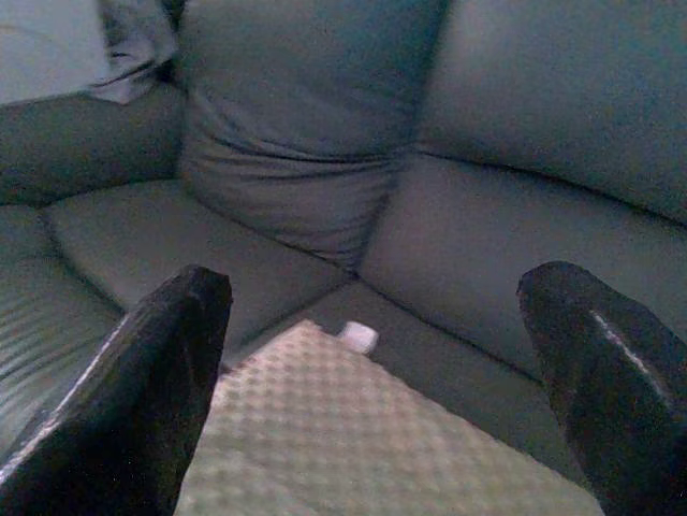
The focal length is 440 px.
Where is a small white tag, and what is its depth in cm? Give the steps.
Location: (360, 339)
Opposite edges: (343, 329), (375, 346)
Apparent size = sqrt((375 - 343)^2 + (346 - 329)^2) = 36 px
Actual size: about 5.2 cm
Depth = focal length * actual size / apparent size = 440 * 5.2 / 36 = 63.6 cm
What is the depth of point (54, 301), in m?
0.63
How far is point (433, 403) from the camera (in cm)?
46.9
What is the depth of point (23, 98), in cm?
85.0
